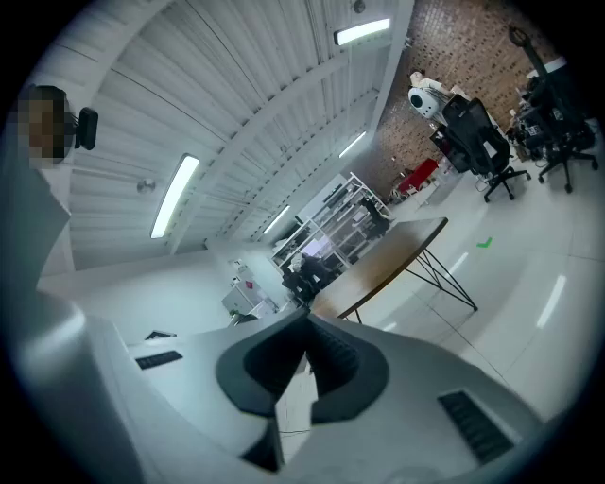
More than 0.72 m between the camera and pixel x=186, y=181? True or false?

true

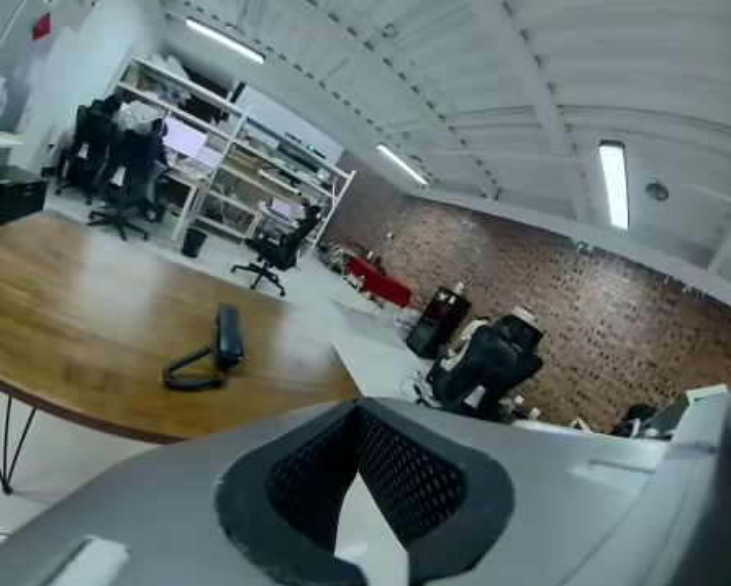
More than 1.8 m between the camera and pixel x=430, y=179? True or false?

true

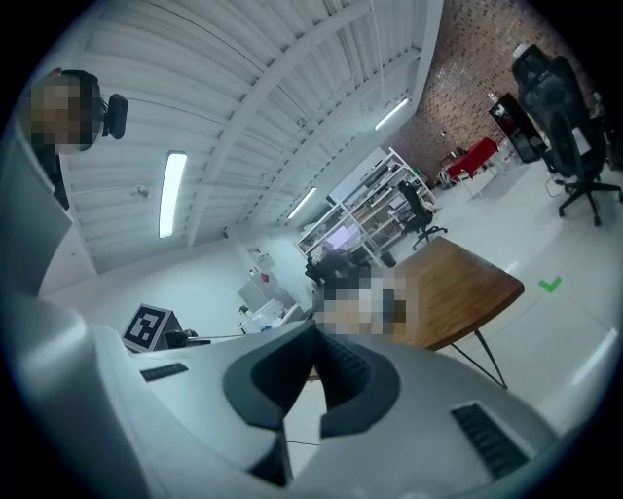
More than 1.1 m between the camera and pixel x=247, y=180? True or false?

true

